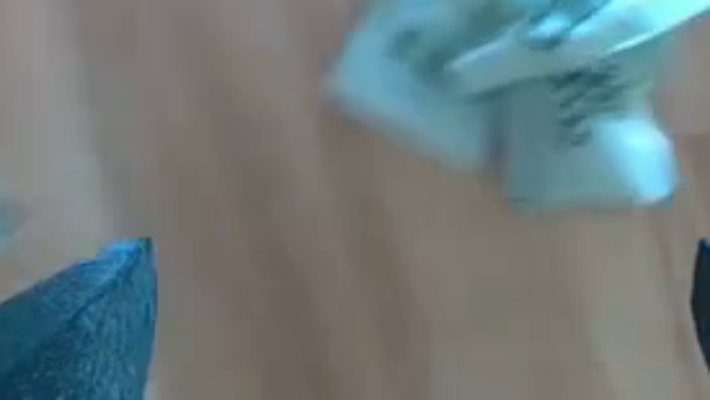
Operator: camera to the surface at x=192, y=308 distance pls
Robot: 16.8cm
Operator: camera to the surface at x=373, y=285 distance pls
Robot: 17.0cm
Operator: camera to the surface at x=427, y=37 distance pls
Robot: 16.8cm
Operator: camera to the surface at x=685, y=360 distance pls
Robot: 17.5cm
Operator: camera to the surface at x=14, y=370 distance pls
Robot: 7.2cm
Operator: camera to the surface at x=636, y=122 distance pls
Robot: 16.9cm
